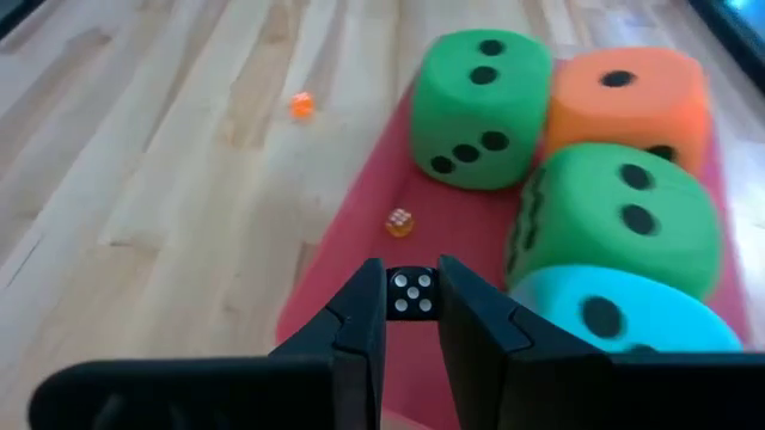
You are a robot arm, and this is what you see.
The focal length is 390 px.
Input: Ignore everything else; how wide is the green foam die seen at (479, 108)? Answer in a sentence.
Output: I'd estimate 7.8 centimeters.
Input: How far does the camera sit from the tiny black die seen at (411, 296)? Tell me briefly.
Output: Maybe 9.8 centimeters.
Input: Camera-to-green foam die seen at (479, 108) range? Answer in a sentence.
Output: I'd say 21.7 centimeters.
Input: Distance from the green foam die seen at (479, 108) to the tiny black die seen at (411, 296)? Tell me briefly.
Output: ~15.1 centimeters
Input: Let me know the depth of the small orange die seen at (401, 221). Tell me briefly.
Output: Somewhere near 25.0 centimeters.
